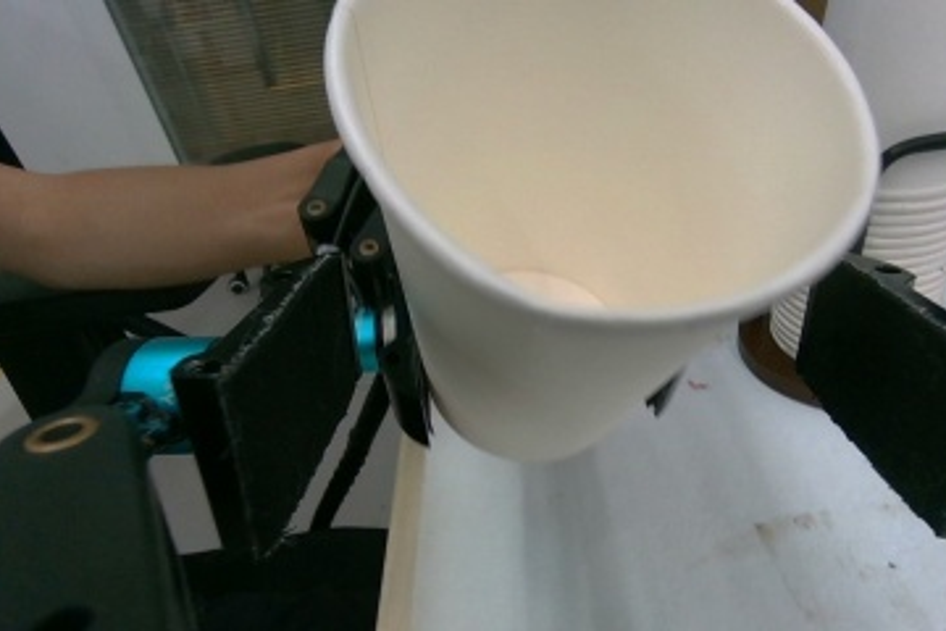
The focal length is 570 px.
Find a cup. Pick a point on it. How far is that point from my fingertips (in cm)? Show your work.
Where the fingertips would meet: pixel (578, 348), depth ≈ 11.2 cm
Cup: pixel (621, 185), depth ≈ 12.1 cm
Ahead = object depth - fingertip depth = 12.1 - 11.2 = 0.9 cm
Right of the fingertips ≈ 1.0 cm
Down from the fingertips ≈ -3.4 cm
Distance = sqrt(ahead^2 + right^2 + down^2) = sqrt(0.9^2 + 1.0^2 + (-3.4)^2) = 3.7 cm
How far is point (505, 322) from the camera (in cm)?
6.6
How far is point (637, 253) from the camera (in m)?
0.12
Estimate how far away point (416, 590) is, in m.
0.23
